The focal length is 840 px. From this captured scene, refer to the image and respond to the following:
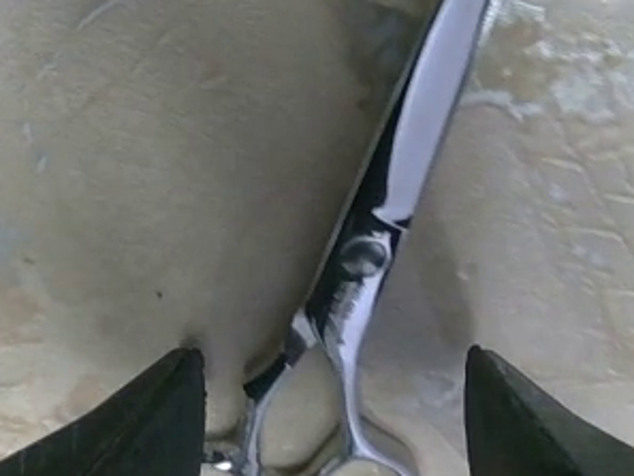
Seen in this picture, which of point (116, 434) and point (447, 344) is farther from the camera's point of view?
point (447, 344)

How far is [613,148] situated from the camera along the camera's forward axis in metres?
0.13

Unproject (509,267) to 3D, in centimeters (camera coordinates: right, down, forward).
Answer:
(3.3, 0.5, 14.2)

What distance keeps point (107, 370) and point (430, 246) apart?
2.44 inches

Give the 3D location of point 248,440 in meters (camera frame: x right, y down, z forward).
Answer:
(-0.013, 0.040, 0.163)

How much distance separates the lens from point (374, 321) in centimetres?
14.8

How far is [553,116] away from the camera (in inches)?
4.93

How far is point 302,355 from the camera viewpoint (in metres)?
0.15

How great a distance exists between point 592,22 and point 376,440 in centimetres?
8.9

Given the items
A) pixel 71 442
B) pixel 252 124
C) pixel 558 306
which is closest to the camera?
pixel 71 442

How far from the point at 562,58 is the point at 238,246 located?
0.188 ft

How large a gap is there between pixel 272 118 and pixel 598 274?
2.48 inches

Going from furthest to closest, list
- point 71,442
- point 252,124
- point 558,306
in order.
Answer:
1. point 558,306
2. point 252,124
3. point 71,442

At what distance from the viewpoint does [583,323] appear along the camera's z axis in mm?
150

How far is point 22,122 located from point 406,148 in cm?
5.6

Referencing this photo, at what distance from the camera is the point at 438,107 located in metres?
0.12

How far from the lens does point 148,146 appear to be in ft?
0.41

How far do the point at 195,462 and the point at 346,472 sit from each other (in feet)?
0.15

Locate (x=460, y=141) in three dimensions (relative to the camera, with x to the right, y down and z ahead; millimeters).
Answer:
(22, -14, 127)

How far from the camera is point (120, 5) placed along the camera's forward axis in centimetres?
11.3

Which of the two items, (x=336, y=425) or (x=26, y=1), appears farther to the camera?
(x=336, y=425)

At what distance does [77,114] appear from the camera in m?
0.12

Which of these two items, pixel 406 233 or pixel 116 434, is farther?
pixel 406 233
